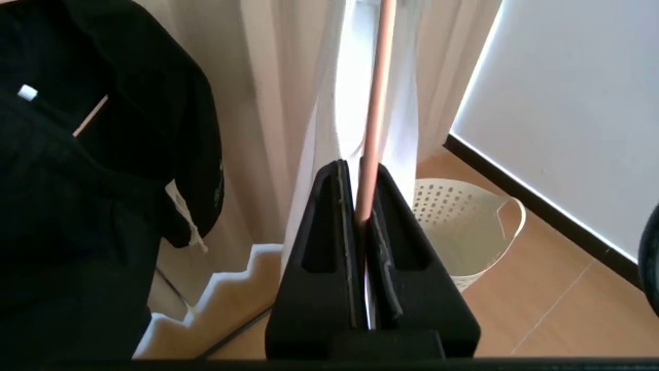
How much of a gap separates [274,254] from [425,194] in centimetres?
63.3

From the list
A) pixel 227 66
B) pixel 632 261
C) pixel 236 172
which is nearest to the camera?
pixel 227 66

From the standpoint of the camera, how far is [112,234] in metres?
0.358

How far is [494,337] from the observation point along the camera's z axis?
3.751ft

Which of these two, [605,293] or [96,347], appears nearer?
[96,347]

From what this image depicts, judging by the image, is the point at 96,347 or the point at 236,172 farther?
the point at 236,172

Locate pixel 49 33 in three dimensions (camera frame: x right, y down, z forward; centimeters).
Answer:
(-29.0, -15.9, 34.7)

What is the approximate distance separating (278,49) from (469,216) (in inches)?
34.68

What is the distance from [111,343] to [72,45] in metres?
0.377

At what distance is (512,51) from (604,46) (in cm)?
28.7

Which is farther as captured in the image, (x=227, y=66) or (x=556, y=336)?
(x=556, y=336)

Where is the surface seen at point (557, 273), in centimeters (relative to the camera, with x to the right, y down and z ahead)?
(90.9, 34.9, 129.4)

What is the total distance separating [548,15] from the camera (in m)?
1.105

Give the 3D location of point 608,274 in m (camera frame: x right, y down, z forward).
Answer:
(1.096, 0.350, 1.280)

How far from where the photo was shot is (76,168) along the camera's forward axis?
0.306 m

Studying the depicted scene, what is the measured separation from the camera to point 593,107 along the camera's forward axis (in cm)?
110.4

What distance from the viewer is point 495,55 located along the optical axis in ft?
4.247

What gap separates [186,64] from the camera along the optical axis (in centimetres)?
54.4

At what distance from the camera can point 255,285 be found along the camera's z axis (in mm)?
1269

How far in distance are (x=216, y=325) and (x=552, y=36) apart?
5.033 ft

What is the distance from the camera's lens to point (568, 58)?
1107 millimetres

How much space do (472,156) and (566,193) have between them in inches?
16.92

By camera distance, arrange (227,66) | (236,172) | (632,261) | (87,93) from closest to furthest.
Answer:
(87,93)
(227,66)
(236,172)
(632,261)
